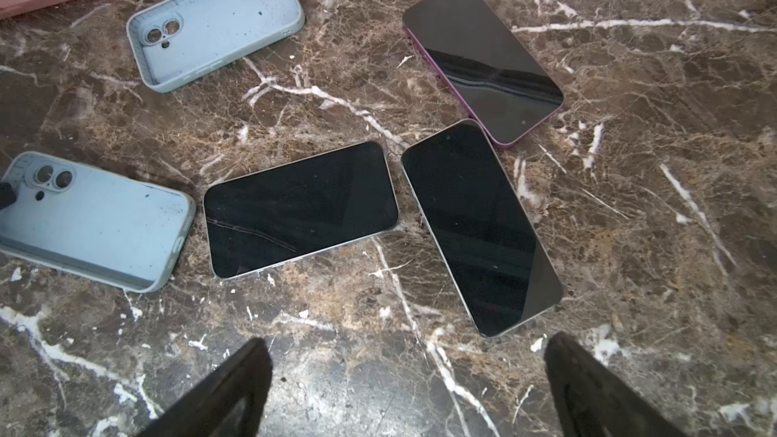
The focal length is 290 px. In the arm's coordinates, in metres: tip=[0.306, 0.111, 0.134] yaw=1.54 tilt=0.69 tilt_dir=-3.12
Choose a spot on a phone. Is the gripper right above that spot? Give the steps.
Phone: at (507, 93)
Where the gripper would land: (413, 299)
Offset right in the image ≈ 0.078 m
Offset up in the image ≈ 0.150 m
Image right, in the arm's axes = (cos(yaw), sin(yaw)) = (cos(1.54), sin(1.54)) = (0.031, 1.000)
Image up, in the arm's axes = (-sin(yaw), cos(yaw)) = (-1.000, 0.031)
Move = offset right · image right + offset up · image up = 0.078 · (0.031, 1.000) + 0.150 · (-1.000, 0.031) = (-0.148, 0.083) m
New position = tip + move = (0.306, 0.111) + (-0.148, 0.083) = (0.158, 0.194) m
Distance to move = √((-0.148)² + 0.083²) = 0.170 m
Lined up (within 0.02 m)? 0.170 ≥ 0.02, so no
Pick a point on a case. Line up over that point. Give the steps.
Case: at (226, 18)
Where the gripper would land: (413, 299)
Offset right in the image ≈ -0.171 m
Offset up in the image ≈ 0.231 m
Image right, in the arm's axes = (cos(yaw), sin(yaw)) = (cos(1.54), sin(1.54)) = (0.031, 1.000)
Image up, in the arm's axes = (-sin(yaw), cos(yaw)) = (-1.000, 0.031)
Move = offset right · image right + offset up · image up = -0.171 · (0.031, 1.000) + 0.231 · (-1.000, 0.031) = (-0.236, -0.164) m
New position = tip + move = (0.306, 0.111) + (-0.236, -0.164) = (0.070, -0.053) m
Distance to move = √((-0.236)² + (-0.164)²) = 0.287 m
Already lined up (within 0.02 m)? 0.287 ≥ 0.02, so no
